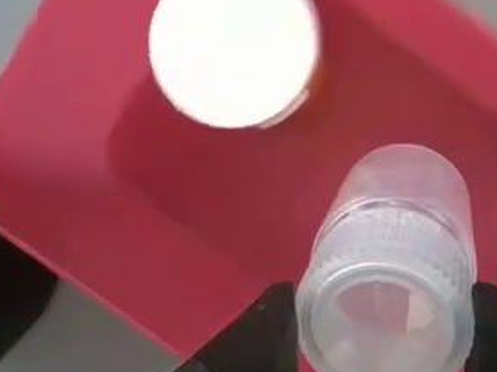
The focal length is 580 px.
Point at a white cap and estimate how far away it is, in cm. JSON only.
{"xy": [235, 27], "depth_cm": 16.9}
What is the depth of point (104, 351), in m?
0.258
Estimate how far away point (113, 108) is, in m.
0.239
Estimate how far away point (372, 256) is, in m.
0.107
